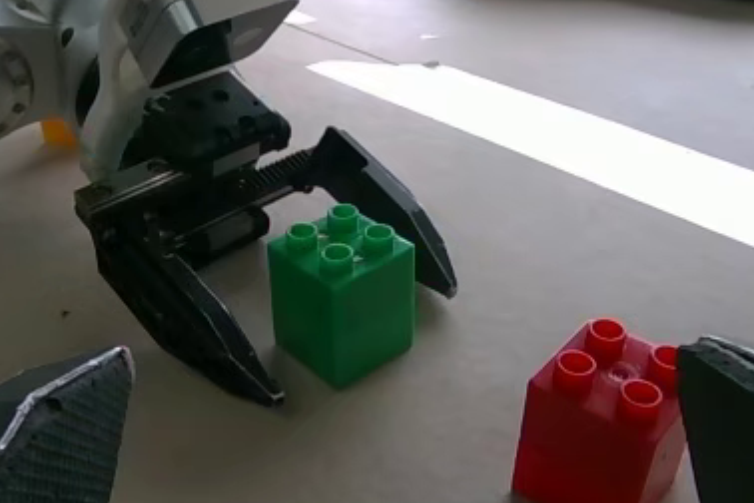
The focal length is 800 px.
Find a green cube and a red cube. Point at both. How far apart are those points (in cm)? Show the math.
Green cube: at (342, 294), depth ≈ 21.6 cm
Red cube: at (597, 430), depth ≈ 17.6 cm
Difference in the image plane ≈ 6.4 cm
Depth difference = 21.6 − 17.6 = 4.0 cm
Straight-line distance = √(difference in the image plane² + depth difference²) = √(6.4² + 4.0²) = 7.5 cm
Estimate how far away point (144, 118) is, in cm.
25.7
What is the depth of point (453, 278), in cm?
26.5
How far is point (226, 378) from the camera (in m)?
0.232
